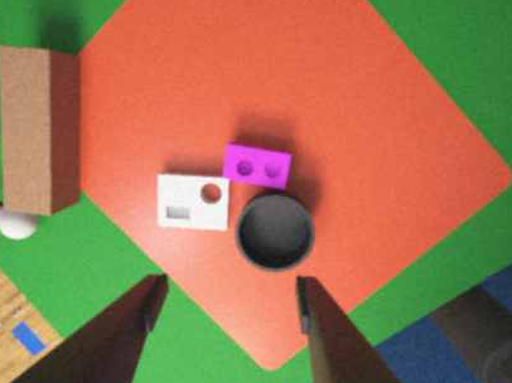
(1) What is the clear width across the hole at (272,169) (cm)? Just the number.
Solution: 1.9
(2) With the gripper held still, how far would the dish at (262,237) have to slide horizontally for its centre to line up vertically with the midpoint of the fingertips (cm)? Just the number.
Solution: 7.2
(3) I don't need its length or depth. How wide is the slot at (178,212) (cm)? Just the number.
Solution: 1.5
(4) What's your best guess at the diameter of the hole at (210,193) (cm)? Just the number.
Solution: 2.6
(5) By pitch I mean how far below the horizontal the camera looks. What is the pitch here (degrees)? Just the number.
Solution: 77
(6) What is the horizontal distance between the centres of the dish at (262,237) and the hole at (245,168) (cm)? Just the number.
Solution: 7.7
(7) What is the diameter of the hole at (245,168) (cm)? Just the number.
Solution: 1.9
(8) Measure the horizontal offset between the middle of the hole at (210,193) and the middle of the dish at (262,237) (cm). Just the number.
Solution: 8.1
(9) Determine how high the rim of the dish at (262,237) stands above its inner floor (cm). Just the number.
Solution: 3.1
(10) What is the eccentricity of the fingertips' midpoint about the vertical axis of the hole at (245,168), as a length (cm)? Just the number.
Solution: 1.7
